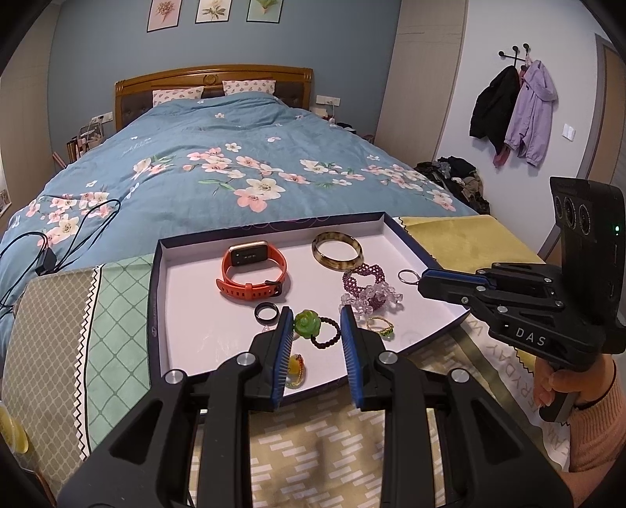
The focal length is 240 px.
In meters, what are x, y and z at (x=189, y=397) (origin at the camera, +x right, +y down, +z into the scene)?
(-0.042, 0.049, 0.062)

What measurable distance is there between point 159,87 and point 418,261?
223.7 centimetres

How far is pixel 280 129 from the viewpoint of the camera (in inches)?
45.93

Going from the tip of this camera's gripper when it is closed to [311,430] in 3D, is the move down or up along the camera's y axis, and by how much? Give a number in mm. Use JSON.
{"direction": "down", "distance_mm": 94}

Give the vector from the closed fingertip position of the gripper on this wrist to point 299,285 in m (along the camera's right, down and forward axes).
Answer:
(-0.017, 0.000, 0.117)

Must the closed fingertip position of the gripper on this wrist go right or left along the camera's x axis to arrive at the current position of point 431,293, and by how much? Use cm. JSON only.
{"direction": "right", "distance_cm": 8.8}

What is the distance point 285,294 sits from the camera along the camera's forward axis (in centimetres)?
23.5

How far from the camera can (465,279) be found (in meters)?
0.153

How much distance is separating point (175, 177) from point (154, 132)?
2.836 ft

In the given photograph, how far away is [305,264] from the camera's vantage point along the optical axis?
272mm

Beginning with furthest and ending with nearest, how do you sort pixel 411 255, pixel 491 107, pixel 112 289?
pixel 491 107 → pixel 411 255 → pixel 112 289

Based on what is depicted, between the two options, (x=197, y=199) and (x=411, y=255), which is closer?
(x=411, y=255)

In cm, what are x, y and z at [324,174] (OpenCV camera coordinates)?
(2.8, -25.7, 76.8)

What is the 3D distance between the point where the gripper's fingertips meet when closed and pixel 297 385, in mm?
77

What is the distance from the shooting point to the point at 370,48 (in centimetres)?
177.0

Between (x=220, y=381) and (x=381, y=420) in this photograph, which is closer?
(x=220, y=381)

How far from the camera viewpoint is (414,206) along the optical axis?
64.5 centimetres

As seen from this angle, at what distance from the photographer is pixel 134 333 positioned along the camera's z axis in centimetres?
16.6

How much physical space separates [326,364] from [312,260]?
12.7 cm

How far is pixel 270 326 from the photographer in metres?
0.204

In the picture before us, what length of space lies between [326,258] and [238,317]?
0.385ft

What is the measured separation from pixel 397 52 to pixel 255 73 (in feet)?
4.955

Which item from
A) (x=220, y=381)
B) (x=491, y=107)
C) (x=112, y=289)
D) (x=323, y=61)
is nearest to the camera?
(x=220, y=381)

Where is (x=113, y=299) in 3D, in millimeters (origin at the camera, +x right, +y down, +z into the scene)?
(-213, 51, 184)

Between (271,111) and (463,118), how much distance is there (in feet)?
4.859

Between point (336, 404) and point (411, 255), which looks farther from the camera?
point (411, 255)

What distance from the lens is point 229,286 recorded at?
0.210 metres
